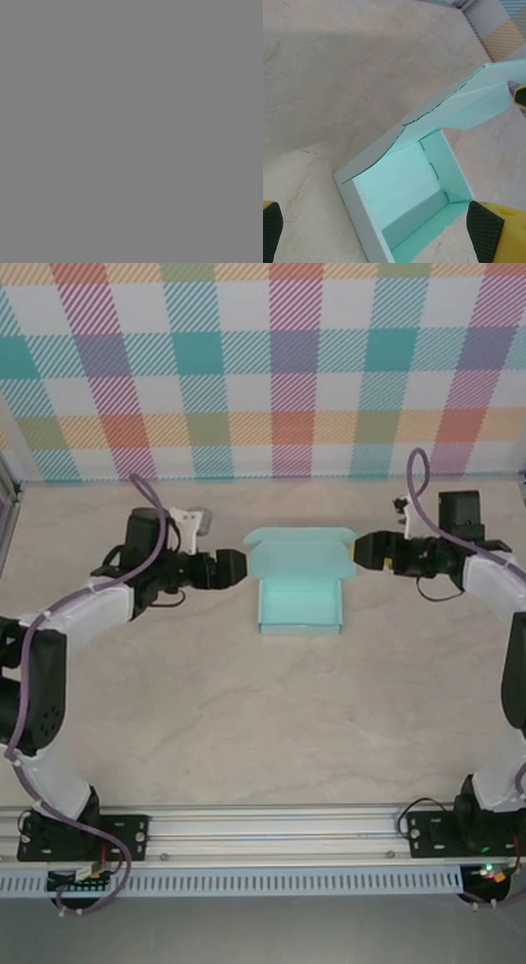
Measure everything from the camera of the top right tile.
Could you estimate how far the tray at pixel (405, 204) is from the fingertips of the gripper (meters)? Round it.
0.18 m

